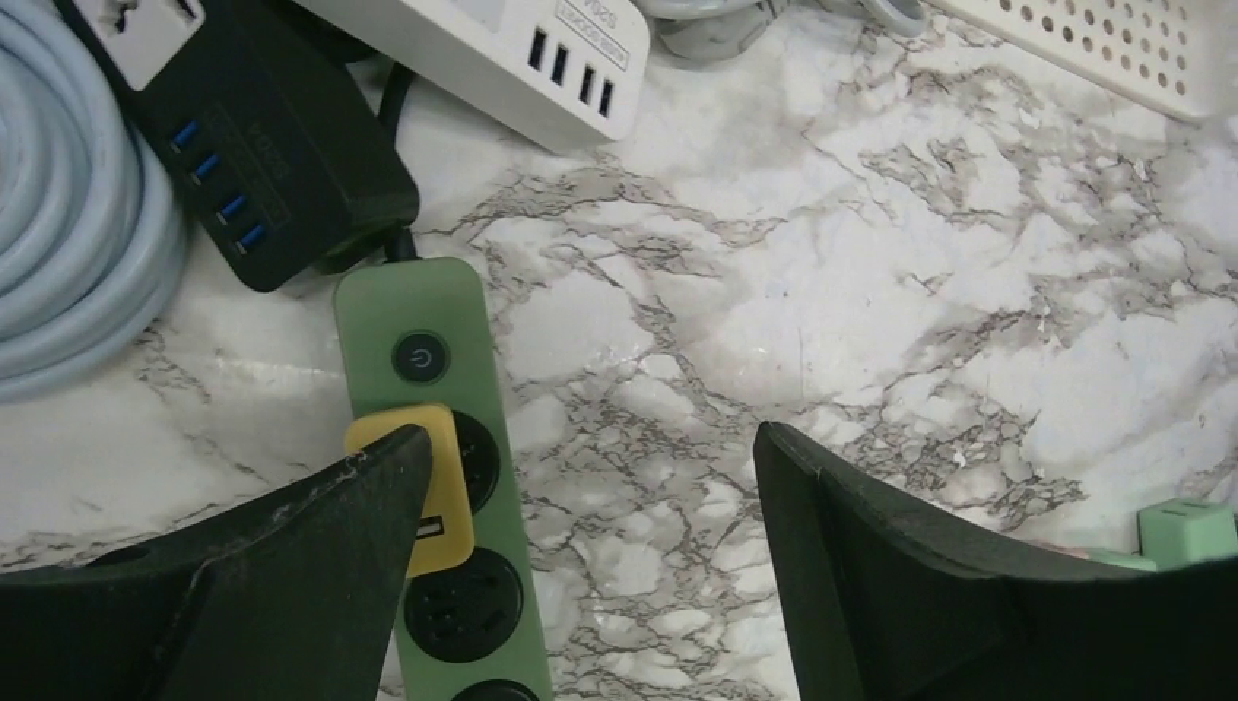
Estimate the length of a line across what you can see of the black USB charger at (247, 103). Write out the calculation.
Physical size ~ 5.3 cm
Endpoints: (161, 160), (324, 54)
Size in pixels = sqrt((324 - 161)**2 + (160 - 54)**2) = 194 px
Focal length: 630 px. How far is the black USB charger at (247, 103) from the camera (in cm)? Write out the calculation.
Distance from the camera = focal length * physical size / size in pixels = 630 * 5.3 / 194 = 17.2 cm
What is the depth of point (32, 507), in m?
0.189
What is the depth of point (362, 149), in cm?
17.5
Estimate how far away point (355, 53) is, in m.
0.202
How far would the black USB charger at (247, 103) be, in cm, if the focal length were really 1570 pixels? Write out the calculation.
Distance from the camera = focal length * physical size / size in pixels = 1570 * 5.3 / 194 = 42.9 cm
